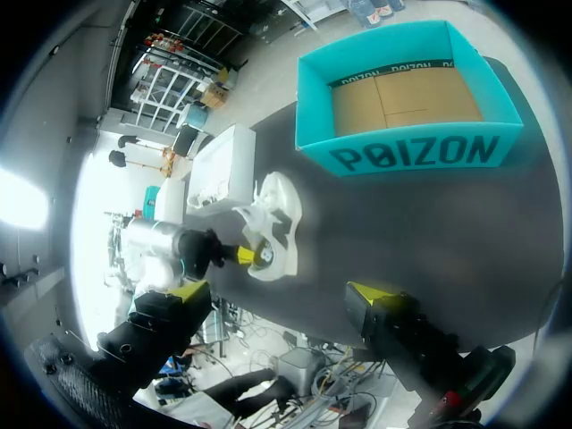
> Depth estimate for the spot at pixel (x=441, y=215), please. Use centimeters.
25.8 centimeters
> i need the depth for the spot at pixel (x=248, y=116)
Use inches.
84.2 inches
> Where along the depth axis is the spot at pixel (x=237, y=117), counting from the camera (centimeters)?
234.7 centimeters
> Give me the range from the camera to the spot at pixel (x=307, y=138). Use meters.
0.342 meters
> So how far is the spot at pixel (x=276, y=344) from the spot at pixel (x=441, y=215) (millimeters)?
1676 millimeters
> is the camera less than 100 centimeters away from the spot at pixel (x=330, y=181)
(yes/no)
yes
